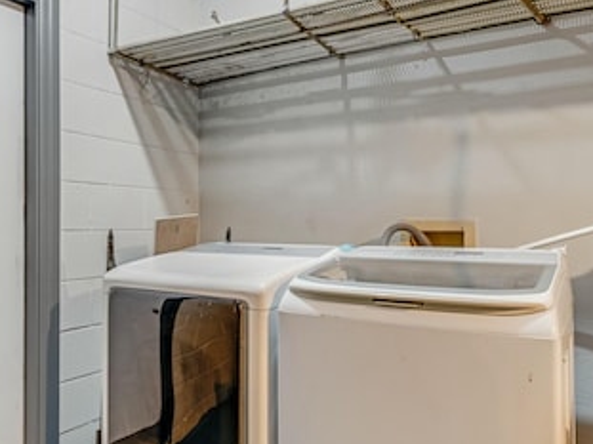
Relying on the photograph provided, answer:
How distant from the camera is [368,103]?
2441 mm

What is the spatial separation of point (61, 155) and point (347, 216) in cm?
129

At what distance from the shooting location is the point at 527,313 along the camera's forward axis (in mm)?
1225

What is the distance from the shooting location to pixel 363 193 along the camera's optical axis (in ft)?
8.02

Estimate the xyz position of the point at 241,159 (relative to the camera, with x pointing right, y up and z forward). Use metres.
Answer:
(-0.30, 0.34, 2.79)

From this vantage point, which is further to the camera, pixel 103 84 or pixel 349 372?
pixel 103 84

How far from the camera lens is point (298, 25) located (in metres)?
2.09

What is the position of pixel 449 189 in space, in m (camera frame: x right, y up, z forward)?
(0.64, 0.14, 2.26)

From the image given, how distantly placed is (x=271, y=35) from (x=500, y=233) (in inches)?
49.2

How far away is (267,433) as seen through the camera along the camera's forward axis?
151 cm

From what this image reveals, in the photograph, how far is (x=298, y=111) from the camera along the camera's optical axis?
263 centimetres

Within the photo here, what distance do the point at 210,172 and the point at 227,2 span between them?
0.90 meters

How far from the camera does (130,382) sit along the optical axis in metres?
1.77

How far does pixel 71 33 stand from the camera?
2.17m

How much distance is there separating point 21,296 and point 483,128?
199 centimetres

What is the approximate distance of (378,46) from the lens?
2.40 meters

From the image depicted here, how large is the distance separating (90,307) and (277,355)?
3.62ft

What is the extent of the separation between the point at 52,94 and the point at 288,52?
3.50 feet

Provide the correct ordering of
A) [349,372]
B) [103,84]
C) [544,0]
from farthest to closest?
[103,84]
[544,0]
[349,372]

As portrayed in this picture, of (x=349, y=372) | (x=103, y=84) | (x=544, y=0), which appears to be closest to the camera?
(x=349, y=372)

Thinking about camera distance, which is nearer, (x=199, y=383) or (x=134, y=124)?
(x=199, y=383)

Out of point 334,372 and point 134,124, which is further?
point 134,124

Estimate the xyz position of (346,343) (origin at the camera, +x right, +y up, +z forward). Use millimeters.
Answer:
(128, -325, 1394)
